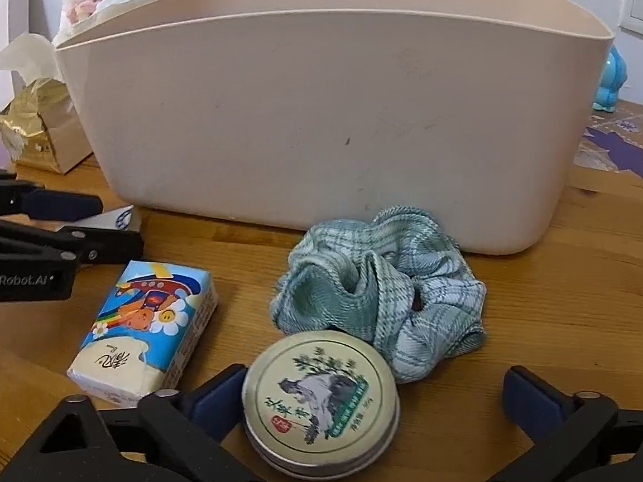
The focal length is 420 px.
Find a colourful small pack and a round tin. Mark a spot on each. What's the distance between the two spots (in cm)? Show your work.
Colourful small pack: at (136, 350), depth: about 14.0 cm
Round tin: at (319, 393), depth: about 11.8 cm
Gap across the image: about 7.6 cm
Depth gap = 14.0 - 11.8 = 2.2 cm
Straight-line distance = sqrt(gap across the image^2 + depth gap^2) = sqrt(7.6^2 + 2.2^2) = 7.9 cm
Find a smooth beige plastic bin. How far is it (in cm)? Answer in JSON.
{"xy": [297, 101], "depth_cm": 14.8}
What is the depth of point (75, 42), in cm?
17.5
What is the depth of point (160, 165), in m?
0.194
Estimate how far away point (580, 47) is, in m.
0.115
